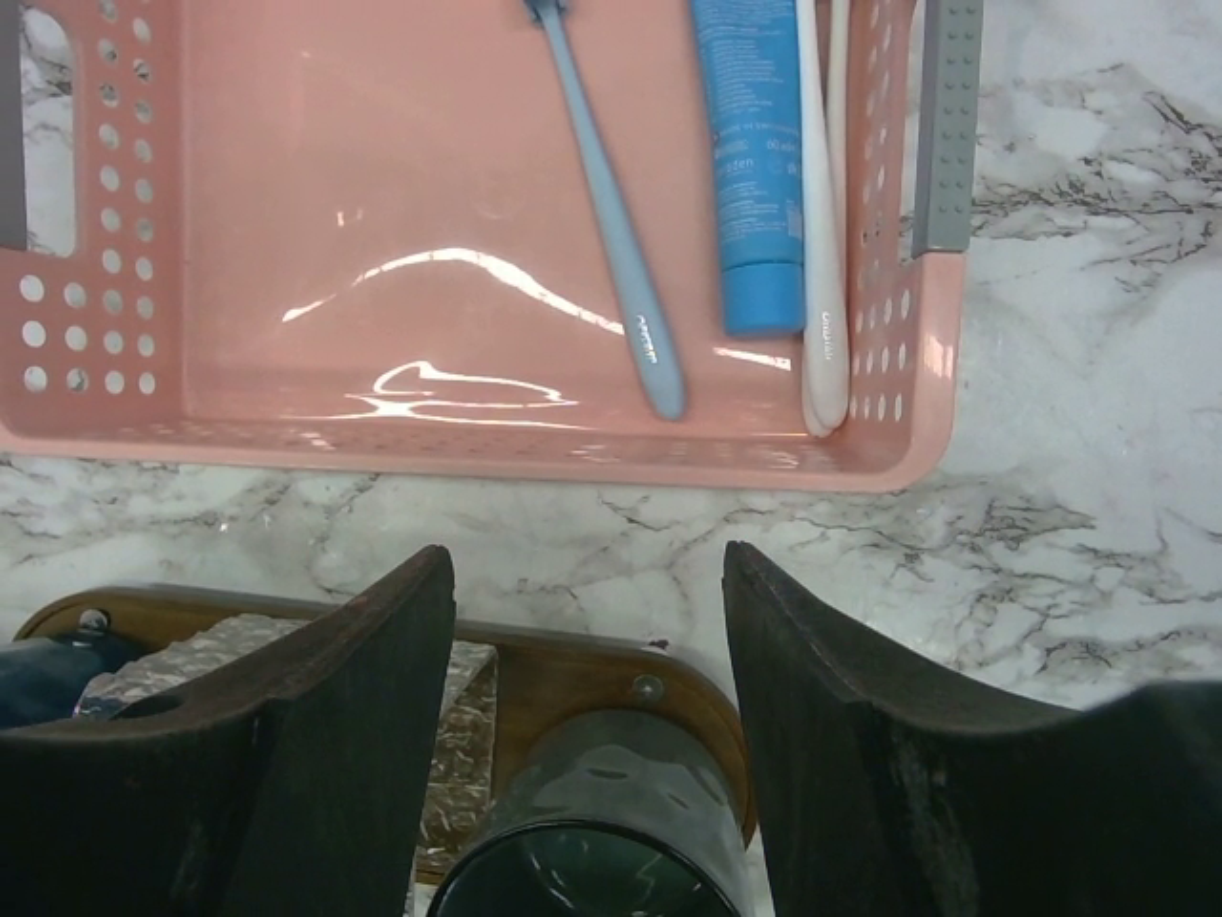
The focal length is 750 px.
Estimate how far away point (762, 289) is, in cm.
25.6
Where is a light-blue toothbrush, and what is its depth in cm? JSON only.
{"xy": [646, 329], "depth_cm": 27.7}
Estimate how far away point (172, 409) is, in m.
0.302
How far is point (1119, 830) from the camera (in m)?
0.036
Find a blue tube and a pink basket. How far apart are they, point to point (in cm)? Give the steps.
Blue tube: pixel (745, 37), depth: about 25.7 cm
Pink basket: pixel (337, 266), depth: about 29.9 cm
Difference in the image plane: about 17.1 cm
Depth difference = 29.9 - 25.7 = 4.2 cm
Straight-line distance = sqrt(difference in the image plane^2 + depth difference^2) = sqrt(17.1^2 + 4.2^2) = 17.6 cm
